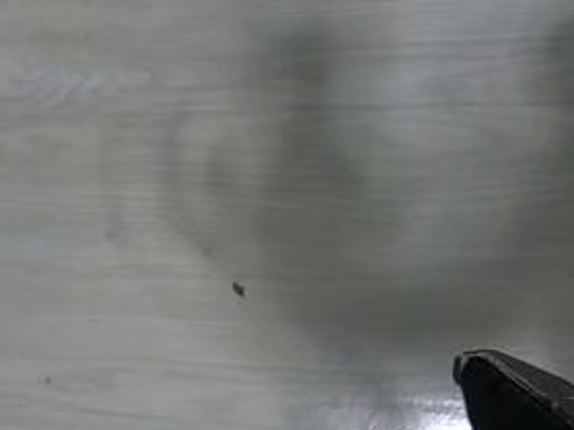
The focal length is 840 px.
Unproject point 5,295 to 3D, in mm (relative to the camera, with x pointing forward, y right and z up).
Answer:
(542, -189, -54)

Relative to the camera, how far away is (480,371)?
11.1cm

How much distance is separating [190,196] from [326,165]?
8.5cm

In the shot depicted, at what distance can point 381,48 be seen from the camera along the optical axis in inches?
19.61

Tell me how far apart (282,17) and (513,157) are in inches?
6.06

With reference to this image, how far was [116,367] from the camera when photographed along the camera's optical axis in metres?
0.531

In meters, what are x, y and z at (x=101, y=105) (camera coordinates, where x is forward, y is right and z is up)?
(0.528, -0.119, 0.070)

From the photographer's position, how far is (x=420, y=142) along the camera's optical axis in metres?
0.498

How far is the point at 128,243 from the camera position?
1.730 ft

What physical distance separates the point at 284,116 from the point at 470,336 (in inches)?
6.57

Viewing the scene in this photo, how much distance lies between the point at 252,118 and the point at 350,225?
87mm

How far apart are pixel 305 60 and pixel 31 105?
181mm

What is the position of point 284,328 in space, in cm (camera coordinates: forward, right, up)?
(51.3, -0.3, -6.9)

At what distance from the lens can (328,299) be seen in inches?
20.02

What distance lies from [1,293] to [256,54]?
0.753 ft

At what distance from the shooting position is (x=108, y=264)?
53.1 centimetres

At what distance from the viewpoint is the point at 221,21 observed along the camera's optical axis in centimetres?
51.5

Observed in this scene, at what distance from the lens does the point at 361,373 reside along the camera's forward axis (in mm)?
509
